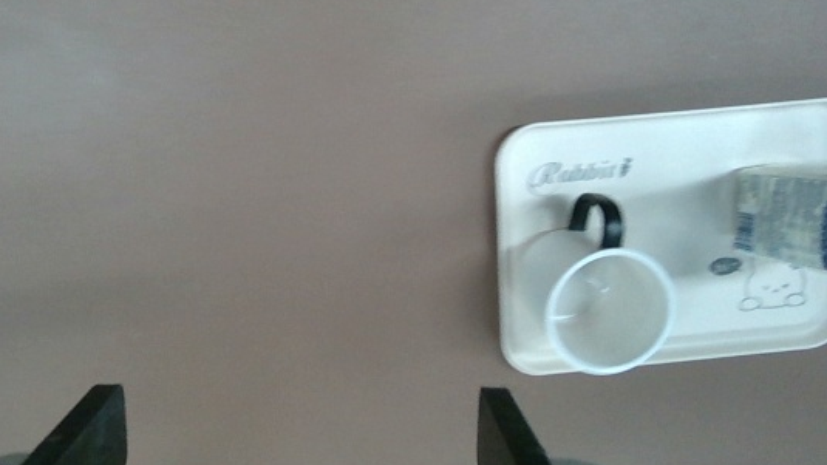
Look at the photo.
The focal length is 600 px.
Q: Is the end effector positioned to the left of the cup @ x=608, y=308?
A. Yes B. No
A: A
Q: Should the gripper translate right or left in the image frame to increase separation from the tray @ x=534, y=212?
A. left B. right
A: A
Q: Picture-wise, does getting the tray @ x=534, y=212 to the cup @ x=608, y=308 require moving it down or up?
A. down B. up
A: A
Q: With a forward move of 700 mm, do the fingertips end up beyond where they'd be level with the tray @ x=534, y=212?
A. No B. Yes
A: B
